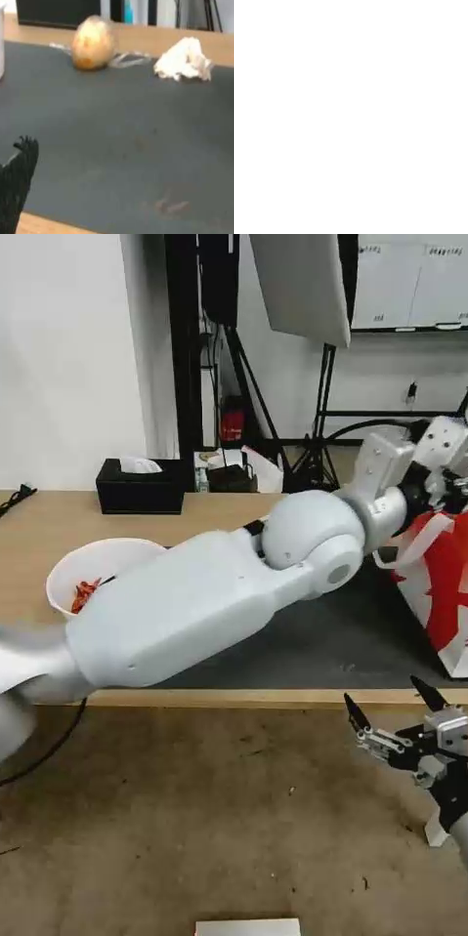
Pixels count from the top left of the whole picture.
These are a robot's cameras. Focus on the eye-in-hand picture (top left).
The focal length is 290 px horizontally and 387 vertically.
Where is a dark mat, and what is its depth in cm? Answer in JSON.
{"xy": [116, 131], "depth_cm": 36.4}
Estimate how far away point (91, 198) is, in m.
0.276
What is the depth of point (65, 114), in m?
0.396
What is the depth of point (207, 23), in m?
2.756
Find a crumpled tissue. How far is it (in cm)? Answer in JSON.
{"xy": [184, 59], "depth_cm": 52.1}
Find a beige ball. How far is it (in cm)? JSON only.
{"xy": [91, 43], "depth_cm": 50.7}
